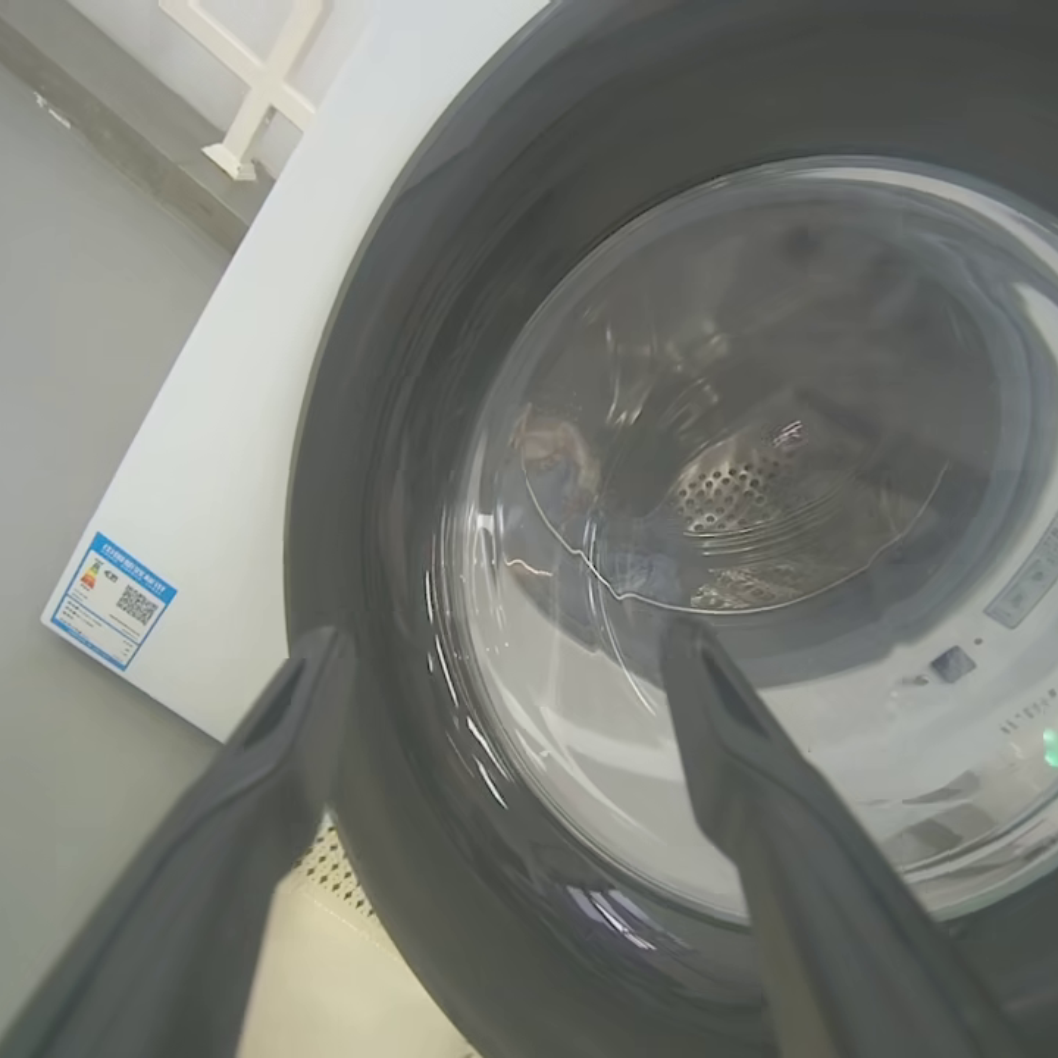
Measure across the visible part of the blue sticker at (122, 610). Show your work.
Actual size ≈ 6.8 cm
Opposite edges: (73, 578), (151, 629)
Apparent size = sqrt((151 - 73)^2 + (629 - 578)^2) = 93 px
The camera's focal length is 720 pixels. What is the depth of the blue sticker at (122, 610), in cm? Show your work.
Depth = focal length * actual size / apparent size = 720 * 6.8 / 93 = 52.6 cm
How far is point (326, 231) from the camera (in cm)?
37.6
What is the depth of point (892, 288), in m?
0.364
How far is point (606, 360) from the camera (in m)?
0.405
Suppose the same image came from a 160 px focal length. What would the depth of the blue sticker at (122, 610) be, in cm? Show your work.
Depth = focal length * actual size / apparent size = 160 * 6.8 / 93 = 11.7 cm
